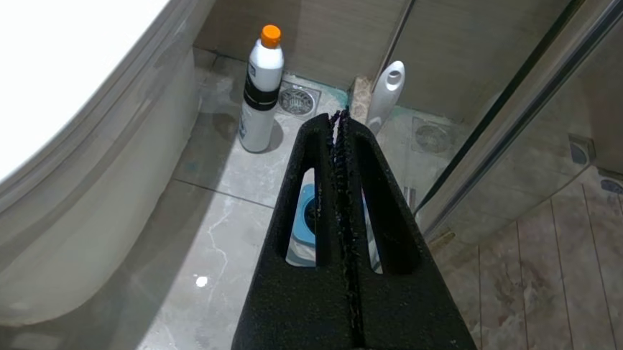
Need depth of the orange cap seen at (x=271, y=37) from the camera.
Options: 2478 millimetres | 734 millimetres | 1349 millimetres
734 millimetres
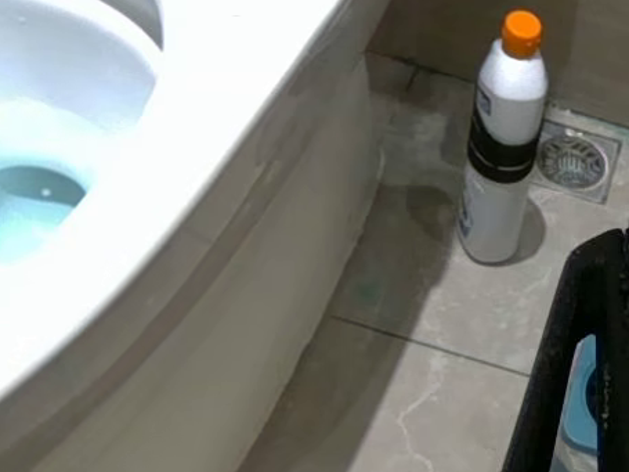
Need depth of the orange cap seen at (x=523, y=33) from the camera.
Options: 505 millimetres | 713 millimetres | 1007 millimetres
713 millimetres
